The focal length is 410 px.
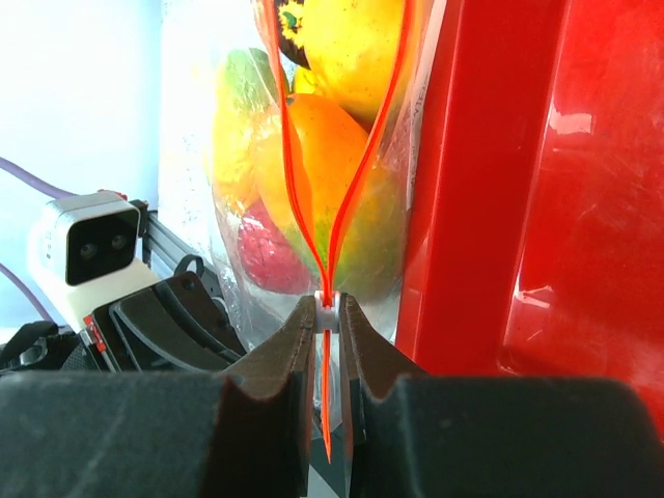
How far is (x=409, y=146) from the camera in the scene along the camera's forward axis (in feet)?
0.548

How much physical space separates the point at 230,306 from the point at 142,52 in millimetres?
409

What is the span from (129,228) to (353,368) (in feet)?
0.634

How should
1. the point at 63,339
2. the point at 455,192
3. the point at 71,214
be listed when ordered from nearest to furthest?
the point at 455,192
the point at 71,214
the point at 63,339

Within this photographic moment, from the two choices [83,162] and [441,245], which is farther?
[83,162]

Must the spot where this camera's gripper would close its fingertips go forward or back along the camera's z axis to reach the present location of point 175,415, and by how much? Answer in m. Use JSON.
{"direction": "back", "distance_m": 0.117}

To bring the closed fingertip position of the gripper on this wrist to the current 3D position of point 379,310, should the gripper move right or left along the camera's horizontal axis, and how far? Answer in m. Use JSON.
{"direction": "right", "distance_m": 0.024}

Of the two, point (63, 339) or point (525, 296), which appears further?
point (63, 339)

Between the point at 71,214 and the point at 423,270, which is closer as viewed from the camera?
the point at 423,270

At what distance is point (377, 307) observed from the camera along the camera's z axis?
0.646 feet

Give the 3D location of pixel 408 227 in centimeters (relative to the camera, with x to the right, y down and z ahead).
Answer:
(3.4, -1.1, 18.1)

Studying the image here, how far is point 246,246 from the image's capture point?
250 millimetres

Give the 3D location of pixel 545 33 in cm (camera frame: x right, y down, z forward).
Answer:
(9.8, -10.1, 18.5)

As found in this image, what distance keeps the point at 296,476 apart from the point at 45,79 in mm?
643

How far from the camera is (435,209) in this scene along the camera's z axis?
17.0cm

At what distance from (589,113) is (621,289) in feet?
0.269

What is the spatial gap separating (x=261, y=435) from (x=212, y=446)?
15 millimetres

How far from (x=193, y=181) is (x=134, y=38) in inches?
9.36

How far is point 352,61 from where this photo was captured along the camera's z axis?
154 millimetres

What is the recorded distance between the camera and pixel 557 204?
0.656 ft

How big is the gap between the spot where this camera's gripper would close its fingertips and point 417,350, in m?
0.061

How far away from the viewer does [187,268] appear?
52.0cm

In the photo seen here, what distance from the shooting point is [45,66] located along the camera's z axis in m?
0.525

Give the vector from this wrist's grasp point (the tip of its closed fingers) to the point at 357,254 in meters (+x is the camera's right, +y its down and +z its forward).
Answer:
(0.012, -0.019, 0.029)

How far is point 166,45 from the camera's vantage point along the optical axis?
21.92 inches

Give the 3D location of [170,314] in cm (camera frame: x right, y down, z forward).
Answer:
(-9.0, 3.4, 22.7)

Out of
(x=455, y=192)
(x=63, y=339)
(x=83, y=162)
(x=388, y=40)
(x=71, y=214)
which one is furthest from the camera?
(x=83, y=162)
